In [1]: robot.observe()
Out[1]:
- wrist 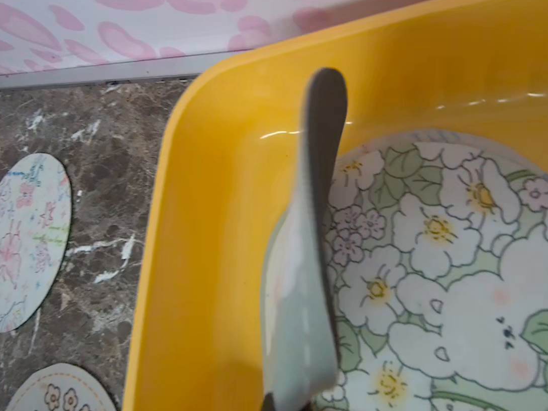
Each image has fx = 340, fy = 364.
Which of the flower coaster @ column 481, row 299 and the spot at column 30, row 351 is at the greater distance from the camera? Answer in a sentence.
Between the flower coaster @ column 481, row 299 and the spot at column 30, row 351, the more distant from the lens is the spot at column 30, row 351.
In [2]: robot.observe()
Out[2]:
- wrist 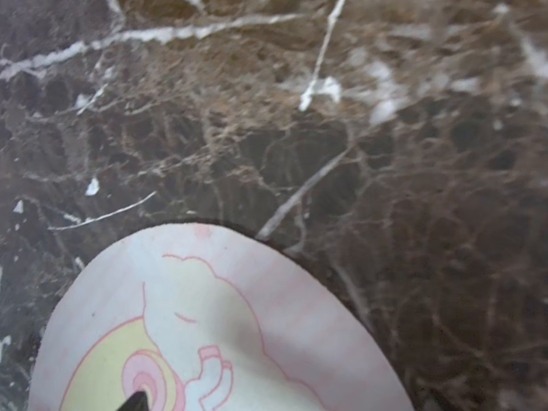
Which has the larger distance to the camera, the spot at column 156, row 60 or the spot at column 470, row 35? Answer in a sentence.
Of the spot at column 156, row 60 and the spot at column 470, row 35, the more distant from the viewpoint is the spot at column 156, row 60.
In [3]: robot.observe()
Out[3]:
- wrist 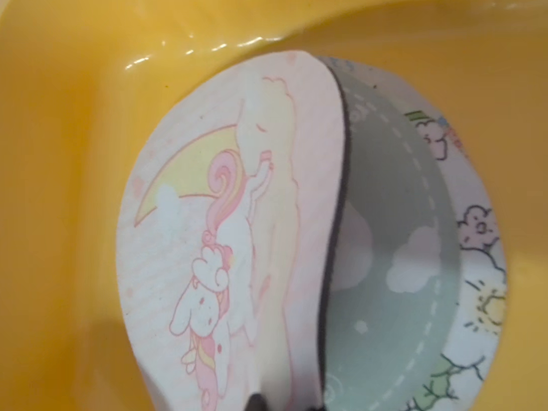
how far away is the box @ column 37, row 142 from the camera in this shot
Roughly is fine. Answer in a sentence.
The depth at the box @ column 37, row 142 is 183 mm.
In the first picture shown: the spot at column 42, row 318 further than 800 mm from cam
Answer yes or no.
no
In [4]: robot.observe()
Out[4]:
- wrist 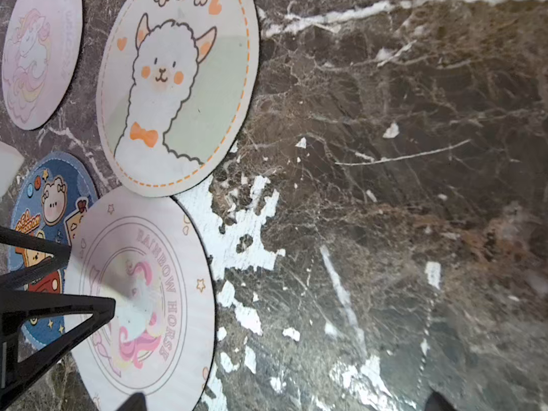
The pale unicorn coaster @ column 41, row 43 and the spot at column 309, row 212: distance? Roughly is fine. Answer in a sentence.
The actual distance between the pale unicorn coaster @ column 41, row 43 and the spot at column 309, row 212 is close to 369 mm.
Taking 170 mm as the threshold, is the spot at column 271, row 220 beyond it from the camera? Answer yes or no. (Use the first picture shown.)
yes
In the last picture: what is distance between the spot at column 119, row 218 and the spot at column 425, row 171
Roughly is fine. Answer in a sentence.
The segment joining the spot at column 119, row 218 and the spot at column 425, row 171 has a length of 240 mm.
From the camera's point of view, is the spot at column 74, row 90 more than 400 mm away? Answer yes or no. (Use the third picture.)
no
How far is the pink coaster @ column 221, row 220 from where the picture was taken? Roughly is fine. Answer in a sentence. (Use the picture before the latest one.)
Seen from the camera, the pink coaster @ column 221, row 220 lies at a depth of 164 mm.
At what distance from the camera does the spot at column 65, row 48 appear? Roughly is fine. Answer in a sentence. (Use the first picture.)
The camera is separated from the spot at column 65, row 48 by 397 mm.
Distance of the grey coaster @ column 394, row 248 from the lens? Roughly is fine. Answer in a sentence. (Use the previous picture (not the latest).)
The distance from the camera to the grey coaster @ column 394, row 248 is 143 mm.
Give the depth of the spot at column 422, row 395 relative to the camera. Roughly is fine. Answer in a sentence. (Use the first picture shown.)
From the lens, the spot at column 422, row 395 is about 176 mm away.
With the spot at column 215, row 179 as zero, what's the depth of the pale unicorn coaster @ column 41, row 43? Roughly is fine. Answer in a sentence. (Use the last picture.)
Taking the spot at column 215, row 179 as the reference, the pale unicorn coaster @ column 41, row 43 is farther away by 133 mm.
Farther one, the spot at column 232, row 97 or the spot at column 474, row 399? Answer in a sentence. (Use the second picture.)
Measured from the camera, the farther of the spot at column 232, row 97 and the spot at column 474, row 399 is the spot at column 232, row 97.
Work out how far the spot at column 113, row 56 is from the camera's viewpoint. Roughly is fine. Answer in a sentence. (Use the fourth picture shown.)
The range from the camera to the spot at column 113, row 56 is 298 mm.
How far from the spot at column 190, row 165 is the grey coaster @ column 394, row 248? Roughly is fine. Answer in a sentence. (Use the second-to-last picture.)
The direct distance between the grey coaster @ column 394, row 248 and the spot at column 190, row 165 works out to 106 mm.
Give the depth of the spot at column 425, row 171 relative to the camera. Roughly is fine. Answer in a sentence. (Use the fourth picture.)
The spot at column 425, row 171 appears at a camera distance of 163 mm.
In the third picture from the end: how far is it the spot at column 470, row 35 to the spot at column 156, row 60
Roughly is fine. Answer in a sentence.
The vector from the spot at column 470, row 35 to the spot at column 156, row 60 has a length of 117 mm.
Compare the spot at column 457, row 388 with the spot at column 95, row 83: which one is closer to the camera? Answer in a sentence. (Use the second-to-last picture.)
For the spot at column 457, row 388 versus the spot at column 95, row 83, closer to the camera is the spot at column 457, row 388.
